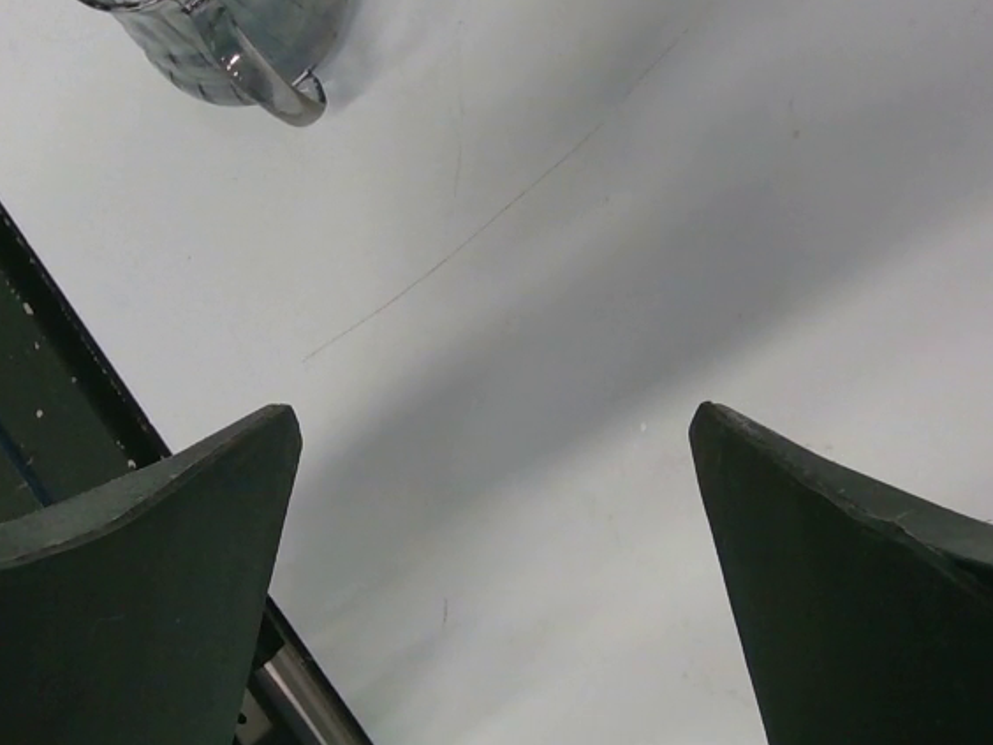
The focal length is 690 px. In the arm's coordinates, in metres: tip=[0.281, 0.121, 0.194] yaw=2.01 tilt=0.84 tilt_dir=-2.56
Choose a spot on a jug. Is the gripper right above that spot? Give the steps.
Jug: at (231, 0)
Going straight down, the gripper lands at: (557, 352)
Offset right in the image ≈ -0.122 m
Offset up in the image ≈ 0.142 m
Image right, in the arm's axes = (cos(yaw), sin(yaw)) = (cos(2.01), sin(2.01)) = (-0.425, 0.905)
Image up, in the arm's axes = (-sin(yaw), cos(yaw)) = (-0.905, -0.425)
Move = offset right × image right + offset up × image up = -0.122 × (-0.425, 0.905) + 0.142 × (-0.905, -0.425) = (-0.077, -0.171) m
Target = tip + move = (0.281, 0.121) + (-0.077, -0.171) = (0.204, -0.050) m
Length of the move = √((-0.077)² + (-0.171)²) = 0.188 m
Lined up (within 0.02 m)? 0.188 ≥ 0.02, so no
